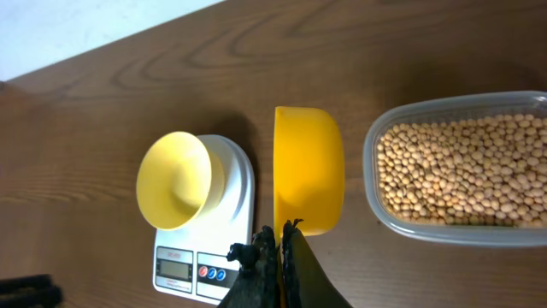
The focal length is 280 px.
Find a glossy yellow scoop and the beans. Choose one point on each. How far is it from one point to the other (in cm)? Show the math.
Glossy yellow scoop: at (308, 171), depth ≈ 10.9 cm
Beans: at (462, 171), depth ≈ 24.1 cm
Gap in the image plane ≈ 15.3 cm
Depth gap = 24.1 - 10.9 = 13.2 cm
Total distance = sqrt(gap in the image plane^2 + depth gap^2) = sqrt(15.3^2 + 13.2^2) = 20.2 cm
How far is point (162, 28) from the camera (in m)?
0.550
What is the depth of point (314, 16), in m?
0.405
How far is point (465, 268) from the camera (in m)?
0.263
